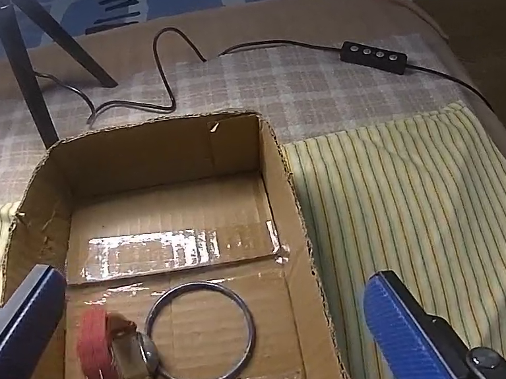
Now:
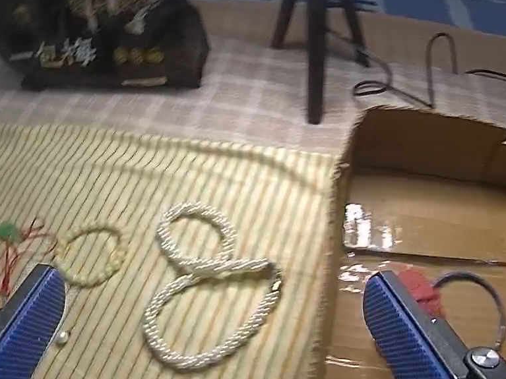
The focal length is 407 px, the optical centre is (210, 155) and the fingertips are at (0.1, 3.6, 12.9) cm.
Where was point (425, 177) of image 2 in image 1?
[151, 189]
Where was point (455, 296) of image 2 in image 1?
[188, 310]
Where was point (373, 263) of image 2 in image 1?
[94, 294]
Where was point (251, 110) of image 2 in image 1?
[1, 170]
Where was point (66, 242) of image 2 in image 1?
out of view
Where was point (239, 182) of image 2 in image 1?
out of view
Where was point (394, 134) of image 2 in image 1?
[98, 160]
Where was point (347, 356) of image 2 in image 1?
out of view
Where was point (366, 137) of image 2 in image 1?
[69, 172]
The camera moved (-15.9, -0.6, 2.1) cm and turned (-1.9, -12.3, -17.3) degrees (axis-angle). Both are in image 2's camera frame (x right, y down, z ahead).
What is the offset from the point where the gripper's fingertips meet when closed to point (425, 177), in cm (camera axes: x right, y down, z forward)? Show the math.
In image 1: (151, 189)
Lens distortion: too large to triangulate
Estimated depth ≈ 29.7 cm
Right of the camera ≈ 17.5 cm
Down from the camera ≈ 1.8 cm
From the fingertips = (right, down, depth) − fingertips = (17.5, 1.8, 29.7) − (0.1, 3.6, 12.9) = (17.4, -1.8, 16.8) cm
Between the fingers? no
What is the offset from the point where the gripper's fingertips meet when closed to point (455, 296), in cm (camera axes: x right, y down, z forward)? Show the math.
In image 1: (188, 310)
Lens distortion: too large to triangulate
Estimated depth ≈ 23.1 cm
Right of the camera ≈ 16.9 cm
Down from the camera ≈ 9.7 cm
From the fingertips = (right, down, depth) − fingertips = (16.9, 9.7, 23.1) − (0.1, 3.6, 12.9) = (16.8, 6.1, 10.2) cm
Between the fingers? no
